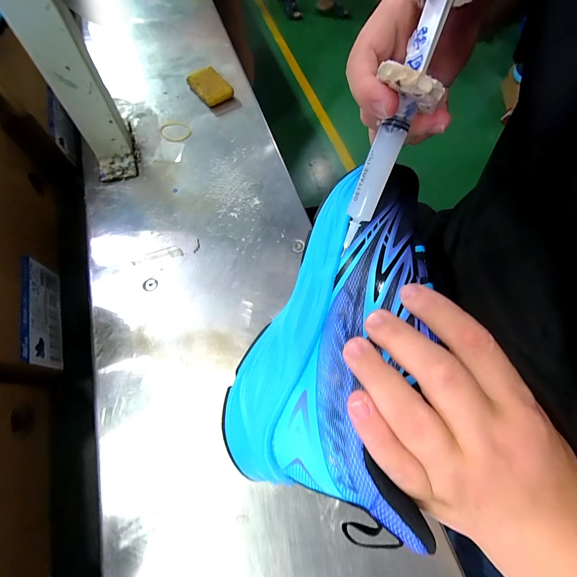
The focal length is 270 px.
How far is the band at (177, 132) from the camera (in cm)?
36.1
